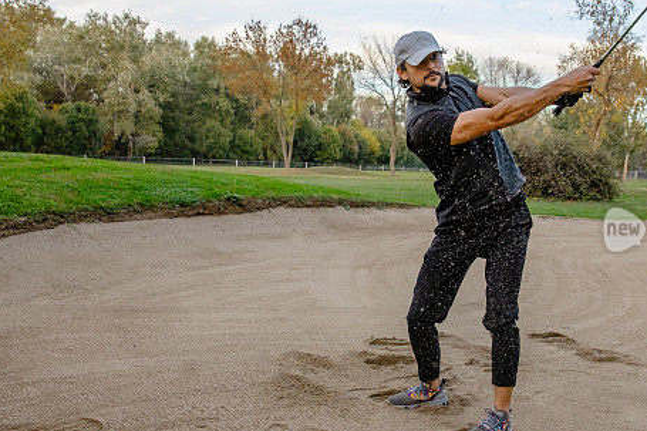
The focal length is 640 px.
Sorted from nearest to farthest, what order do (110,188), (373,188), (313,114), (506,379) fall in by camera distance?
(506,379) < (110,188) < (373,188) < (313,114)

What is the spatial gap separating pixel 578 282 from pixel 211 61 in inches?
2200

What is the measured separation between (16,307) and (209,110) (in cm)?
5505

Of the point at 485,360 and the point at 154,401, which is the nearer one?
the point at 154,401

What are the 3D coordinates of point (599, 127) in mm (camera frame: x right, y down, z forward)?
(15231, -4862, 34849)

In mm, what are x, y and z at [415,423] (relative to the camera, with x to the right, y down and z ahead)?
(583, 1305, 3980)

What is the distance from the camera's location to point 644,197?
89.5ft

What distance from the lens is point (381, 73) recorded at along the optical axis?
2359 inches

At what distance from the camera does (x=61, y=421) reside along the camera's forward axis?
3939mm

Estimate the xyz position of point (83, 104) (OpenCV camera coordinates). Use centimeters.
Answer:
(-1855, -857, 5064)

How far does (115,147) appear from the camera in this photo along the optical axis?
54466 mm

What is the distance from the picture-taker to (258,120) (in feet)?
207

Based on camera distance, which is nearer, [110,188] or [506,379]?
[506,379]

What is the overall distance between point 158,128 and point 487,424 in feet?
173

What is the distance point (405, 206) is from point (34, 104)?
39.7 metres

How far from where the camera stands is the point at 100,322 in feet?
20.2

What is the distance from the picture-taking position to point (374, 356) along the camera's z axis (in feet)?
17.6

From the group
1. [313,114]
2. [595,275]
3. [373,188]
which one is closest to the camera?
[595,275]

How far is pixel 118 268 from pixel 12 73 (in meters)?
25.1

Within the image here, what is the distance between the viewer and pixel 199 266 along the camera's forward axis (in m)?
8.87

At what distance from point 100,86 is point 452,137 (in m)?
58.4

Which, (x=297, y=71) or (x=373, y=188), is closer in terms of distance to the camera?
(x=373, y=188)

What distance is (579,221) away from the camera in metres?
17.3
